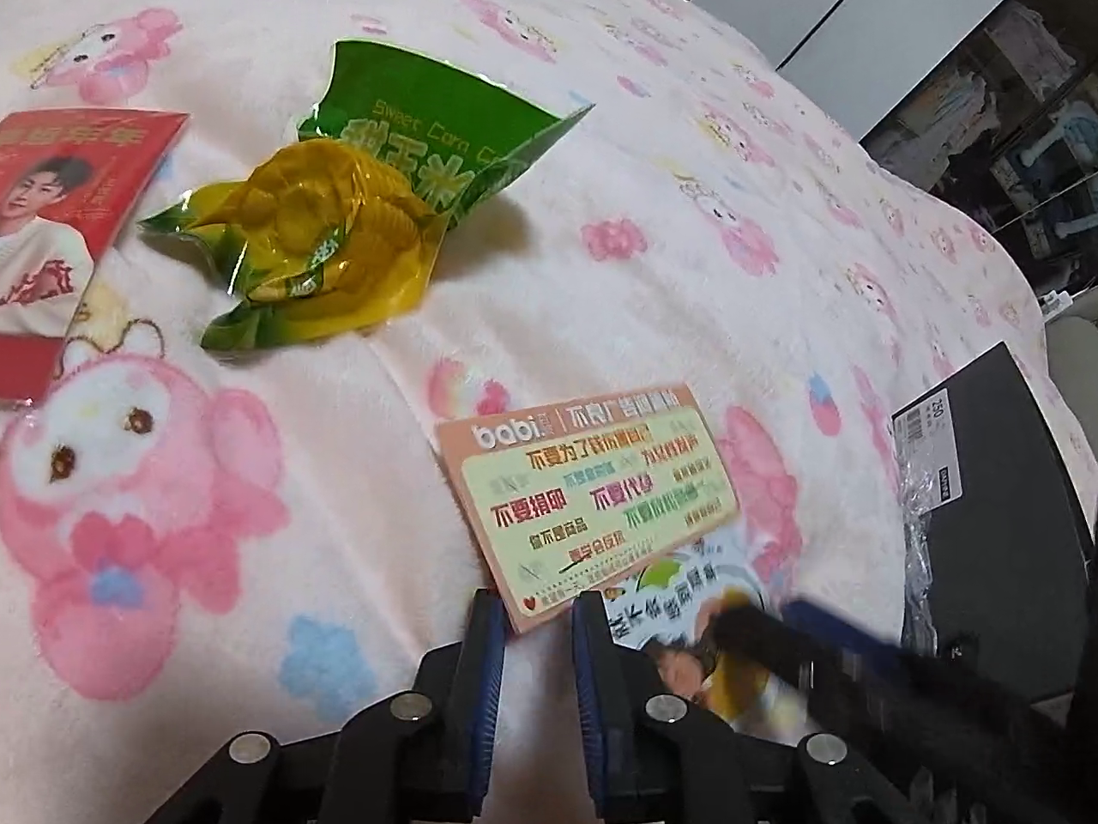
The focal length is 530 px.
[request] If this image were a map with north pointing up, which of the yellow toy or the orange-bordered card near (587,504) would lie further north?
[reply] the orange-bordered card
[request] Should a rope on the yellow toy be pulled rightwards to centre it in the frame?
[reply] no
